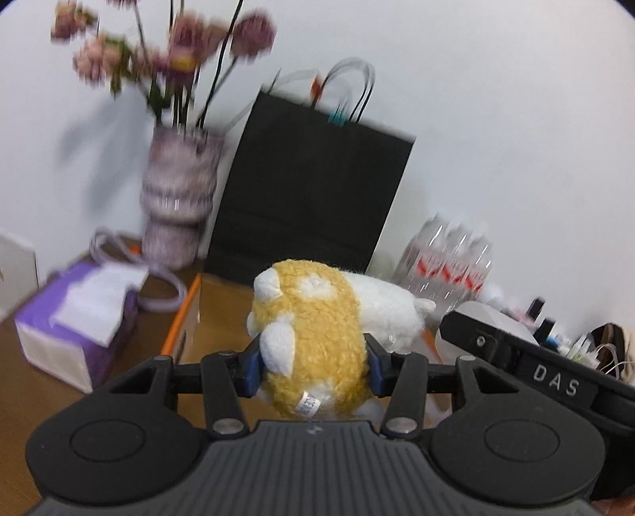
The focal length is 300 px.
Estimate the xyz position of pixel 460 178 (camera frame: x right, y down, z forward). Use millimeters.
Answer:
(303, -185, 547)

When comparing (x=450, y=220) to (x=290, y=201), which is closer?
(x=290, y=201)

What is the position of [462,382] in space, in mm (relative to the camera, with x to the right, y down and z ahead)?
(44, 35, 76)

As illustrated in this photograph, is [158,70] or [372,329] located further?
[158,70]

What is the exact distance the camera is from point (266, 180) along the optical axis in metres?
0.430

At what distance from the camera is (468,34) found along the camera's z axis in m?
0.418

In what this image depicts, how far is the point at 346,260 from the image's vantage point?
478 millimetres

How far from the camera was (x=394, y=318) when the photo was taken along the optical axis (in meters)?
0.176

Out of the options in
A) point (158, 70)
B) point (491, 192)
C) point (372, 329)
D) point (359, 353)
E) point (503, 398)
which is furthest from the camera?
point (491, 192)

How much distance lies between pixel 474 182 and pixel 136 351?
0.671 m

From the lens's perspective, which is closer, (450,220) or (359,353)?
(359,353)

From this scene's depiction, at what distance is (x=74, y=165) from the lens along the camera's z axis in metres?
0.477

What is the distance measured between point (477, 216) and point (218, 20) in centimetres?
61.2

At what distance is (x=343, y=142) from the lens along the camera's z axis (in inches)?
16.57

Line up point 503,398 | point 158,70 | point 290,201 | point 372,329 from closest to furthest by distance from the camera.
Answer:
1. point 503,398
2. point 372,329
3. point 158,70
4. point 290,201

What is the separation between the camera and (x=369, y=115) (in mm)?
495

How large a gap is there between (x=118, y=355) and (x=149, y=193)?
26.3 centimetres

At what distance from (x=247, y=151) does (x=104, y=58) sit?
10.24 inches

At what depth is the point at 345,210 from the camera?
0.451 m

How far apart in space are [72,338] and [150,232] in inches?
11.76

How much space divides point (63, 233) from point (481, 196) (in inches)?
39.00

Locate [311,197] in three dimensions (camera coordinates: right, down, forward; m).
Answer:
(-0.005, -0.106, 0.445)

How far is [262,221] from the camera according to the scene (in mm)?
452
